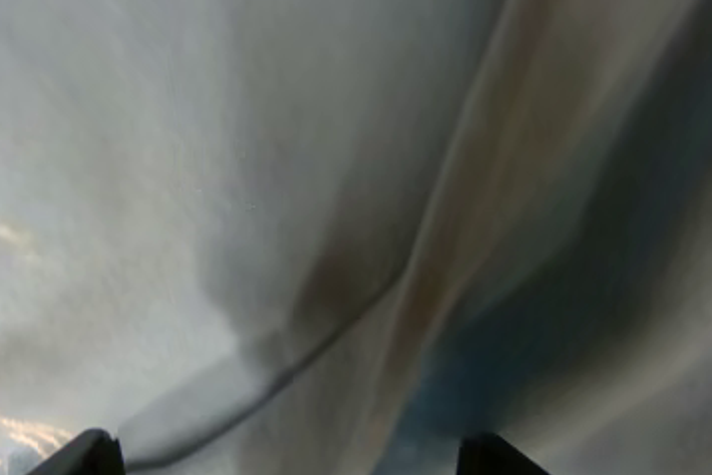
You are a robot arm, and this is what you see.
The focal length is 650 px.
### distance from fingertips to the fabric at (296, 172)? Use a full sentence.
The fabric at (296, 172) lies roughly 4.6 centimetres from the fingertips.

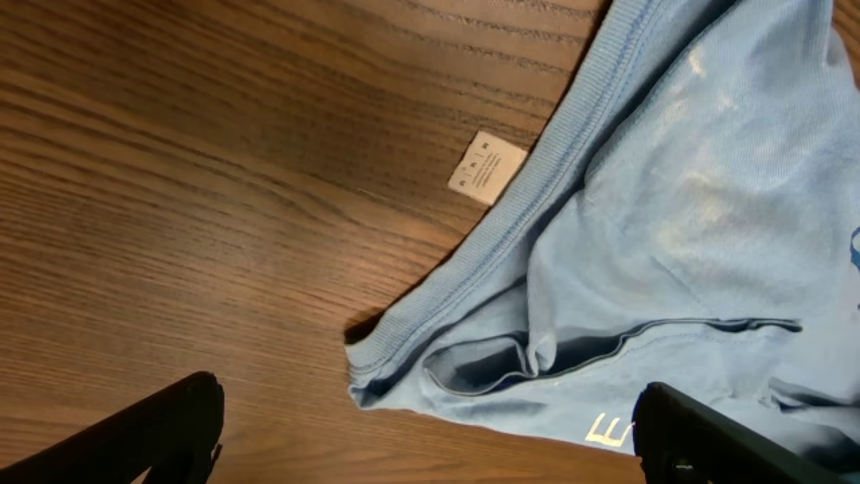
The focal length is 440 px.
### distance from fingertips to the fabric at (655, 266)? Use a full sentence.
The fabric at (655, 266) lies roughly 15.1 centimetres from the fingertips.

